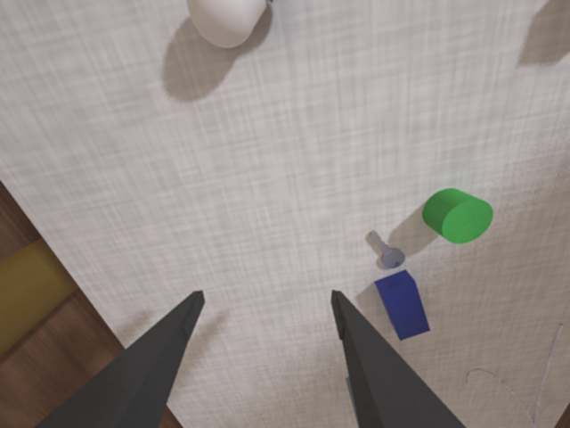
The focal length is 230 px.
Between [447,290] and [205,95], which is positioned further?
[447,290]

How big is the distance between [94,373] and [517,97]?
0.693 m

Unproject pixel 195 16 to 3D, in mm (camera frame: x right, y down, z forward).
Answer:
(-43, -94, 108)

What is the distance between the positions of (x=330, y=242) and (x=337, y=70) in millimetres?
127

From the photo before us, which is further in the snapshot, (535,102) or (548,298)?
(548,298)

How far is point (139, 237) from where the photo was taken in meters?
0.187

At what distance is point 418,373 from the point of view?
0.279 m

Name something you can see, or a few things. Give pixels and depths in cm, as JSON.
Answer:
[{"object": "cylinder", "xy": [457, 215], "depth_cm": 16.1}, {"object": "block", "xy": [403, 304], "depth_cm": 20.8}, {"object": "key", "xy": [388, 252], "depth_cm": 19.8}]

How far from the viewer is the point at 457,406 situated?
0.314m

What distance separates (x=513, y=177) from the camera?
17.8cm

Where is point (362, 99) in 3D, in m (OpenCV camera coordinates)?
(0.052, -0.076, 0.151)

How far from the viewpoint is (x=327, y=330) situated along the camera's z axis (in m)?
0.242

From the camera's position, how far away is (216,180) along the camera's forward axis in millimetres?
170

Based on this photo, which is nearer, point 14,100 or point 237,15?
point 237,15

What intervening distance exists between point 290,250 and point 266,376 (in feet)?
0.592

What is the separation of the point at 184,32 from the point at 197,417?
0.418 metres

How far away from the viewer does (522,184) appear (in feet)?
0.591

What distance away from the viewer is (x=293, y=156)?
0.165 meters
